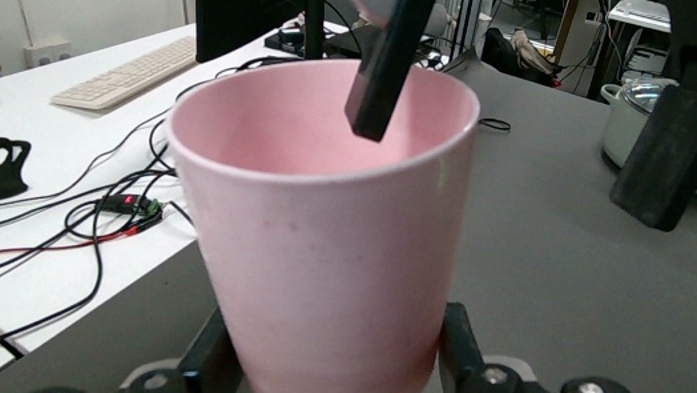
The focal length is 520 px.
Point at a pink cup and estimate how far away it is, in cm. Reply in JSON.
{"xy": [326, 227], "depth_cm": 9.1}
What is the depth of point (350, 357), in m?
0.112
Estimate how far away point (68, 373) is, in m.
0.530
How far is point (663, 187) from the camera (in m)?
0.172
